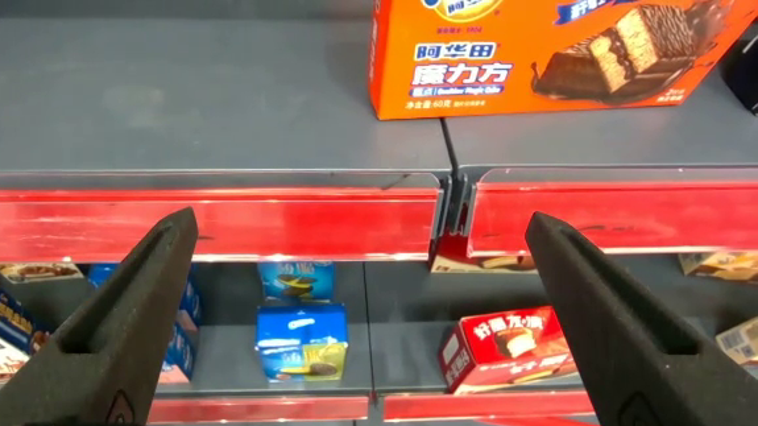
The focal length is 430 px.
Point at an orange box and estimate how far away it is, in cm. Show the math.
Position in the image: (475, 57)
Edges: (369, 60), (717, 60)
Size in the image = 717 - 369 = 348 px
True size ≈ 18.2 cm
Depth = focal length · true size / size in the image = 430 · 18.2 / 348 = 22.5 cm
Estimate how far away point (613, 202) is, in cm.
22.2
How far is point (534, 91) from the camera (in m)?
0.232
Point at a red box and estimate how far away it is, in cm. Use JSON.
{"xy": [504, 350], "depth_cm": 48.7}
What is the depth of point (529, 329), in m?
0.497
